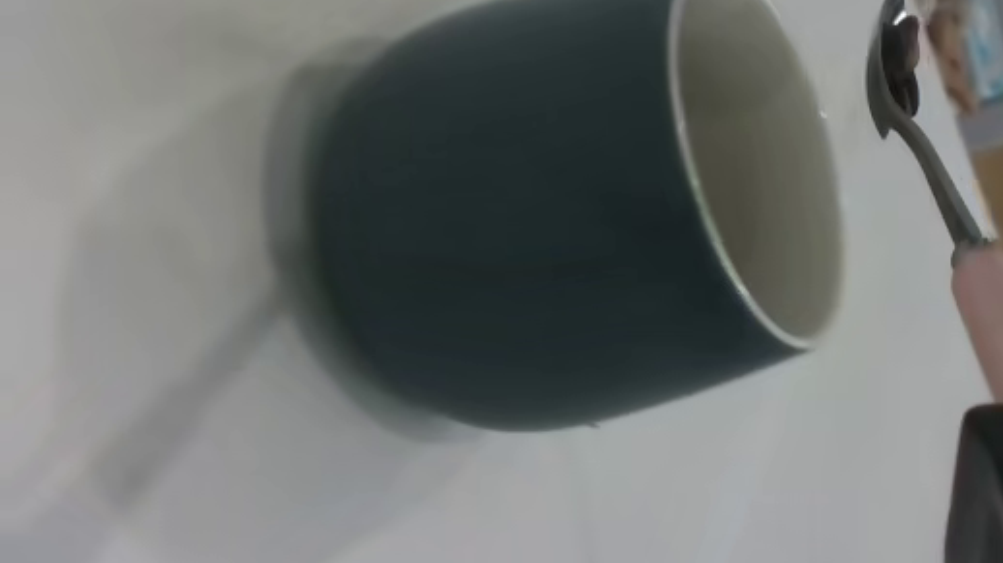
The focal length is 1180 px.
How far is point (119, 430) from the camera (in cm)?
20.1
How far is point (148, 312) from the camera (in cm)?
21.1
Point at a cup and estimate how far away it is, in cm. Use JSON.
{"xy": [570, 192], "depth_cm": 20.3}
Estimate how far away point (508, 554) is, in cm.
27.9
